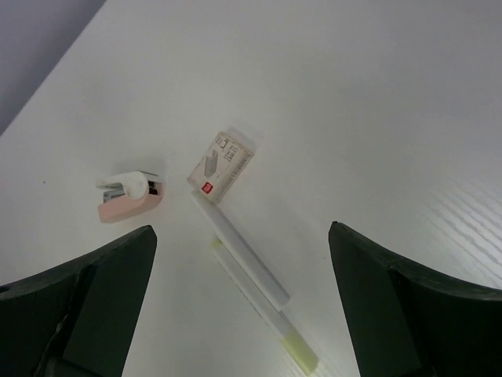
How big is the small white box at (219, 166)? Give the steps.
Physical size: about 5.1 cm
Endpoints: (202, 192), (237, 141)
Size in pixels = sqrt((237 - 202)^2 + (192 - 141)^2) = 62 px
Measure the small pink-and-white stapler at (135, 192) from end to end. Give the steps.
Physical size: about 5.9 cm
Endpoints: (103, 201), (164, 186)
Size in pixels = sqrt((164 - 103)^2 + (201 - 186)^2) = 63 px
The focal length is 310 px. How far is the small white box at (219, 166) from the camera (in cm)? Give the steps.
Distance = focal length * physical size / size in pixels = 310 * 5.1 / 62 = 25.5 cm
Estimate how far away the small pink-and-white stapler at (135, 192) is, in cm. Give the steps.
Distance = focal length * physical size / size in pixels = 310 * 5.9 / 63 = 29.0 cm
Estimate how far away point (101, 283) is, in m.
0.096
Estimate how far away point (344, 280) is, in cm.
12.5
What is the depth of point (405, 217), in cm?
21.7
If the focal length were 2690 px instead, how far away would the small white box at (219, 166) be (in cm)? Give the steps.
Distance = focal length * physical size / size in pixels = 2690 * 5.1 / 62 = 221.3 cm
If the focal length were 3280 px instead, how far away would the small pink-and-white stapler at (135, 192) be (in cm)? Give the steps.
Distance = focal length * physical size / size in pixels = 3280 * 5.9 / 63 = 307.2 cm
